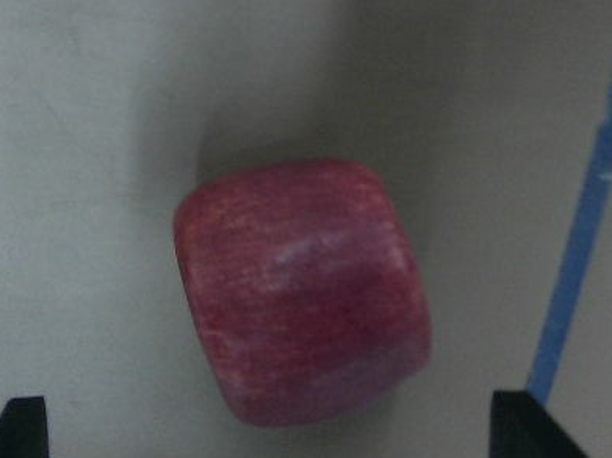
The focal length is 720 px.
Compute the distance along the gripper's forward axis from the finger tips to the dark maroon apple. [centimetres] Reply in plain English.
Looking down the gripper's axis, the fingertips are behind the dark maroon apple by 4 cm.

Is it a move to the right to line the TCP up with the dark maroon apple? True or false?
true

